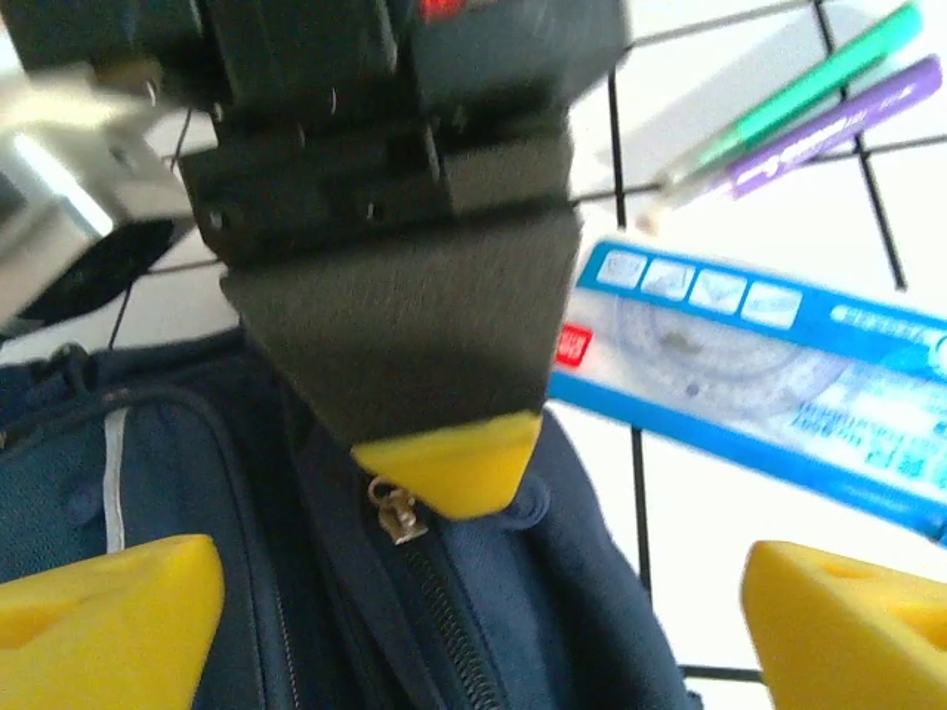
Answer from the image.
hey, quick one: which side does the purple marker at [915, 82] need to scoot toward to be centred horizontally in the picture?
Left
On screen, must the purple marker at [915, 82] move down or up to reach the bag at [133, 457]?
Down
To head to the green marker at [898, 28], should the bag at [133, 457] move down or up in the image?
Up
